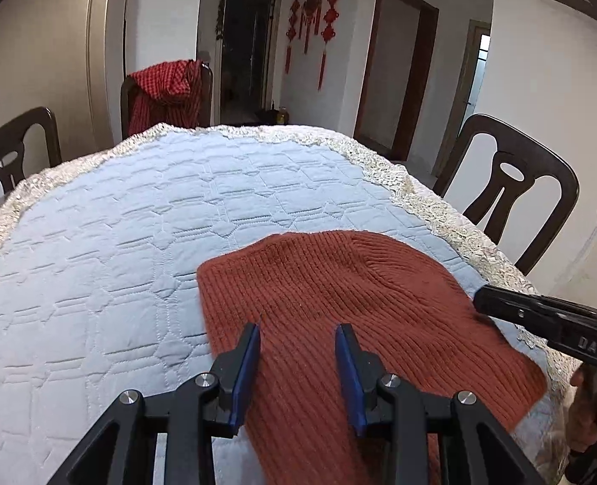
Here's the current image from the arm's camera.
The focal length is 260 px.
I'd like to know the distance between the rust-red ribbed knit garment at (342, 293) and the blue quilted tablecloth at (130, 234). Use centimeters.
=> 21.8
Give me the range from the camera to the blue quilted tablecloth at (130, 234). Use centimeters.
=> 23.1
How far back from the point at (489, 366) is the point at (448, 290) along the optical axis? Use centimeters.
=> 5.3
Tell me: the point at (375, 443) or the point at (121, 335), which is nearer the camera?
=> point at (375, 443)
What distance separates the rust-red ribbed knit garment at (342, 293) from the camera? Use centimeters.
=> 16.4
